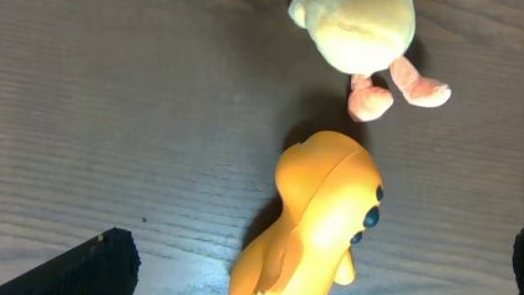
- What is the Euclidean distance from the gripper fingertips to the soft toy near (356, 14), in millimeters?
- around 167 mm
